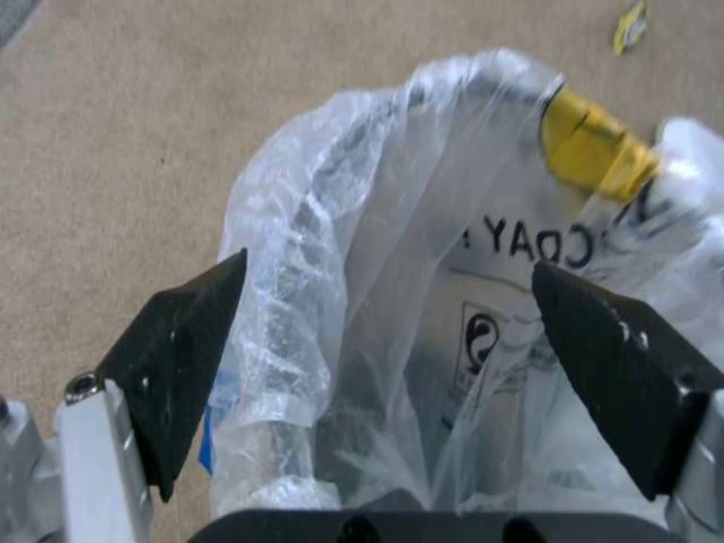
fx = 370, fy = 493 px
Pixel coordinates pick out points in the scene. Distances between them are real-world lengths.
Between the point at (146, 75) and the point at (510, 26), how far is it? Roughly is fine. 62 centimetres
How far into the scene is the point at (146, 75), counting from the camera? Roughly is fine. 52 centimetres
Let me know how far beyond the point at (584, 202) the point at (197, 480) sits along the viewing direction. Roughly is fine. 14 centimetres
Which is closest to the camera between the point at (470, 285) and the point at (79, 132)? The point at (470, 285)
distance camera the point at (510, 26)
Roughly is fine. 67 centimetres
What's the depth of the point at (386, 32) in this frame? Roughly is fine. 62 centimetres
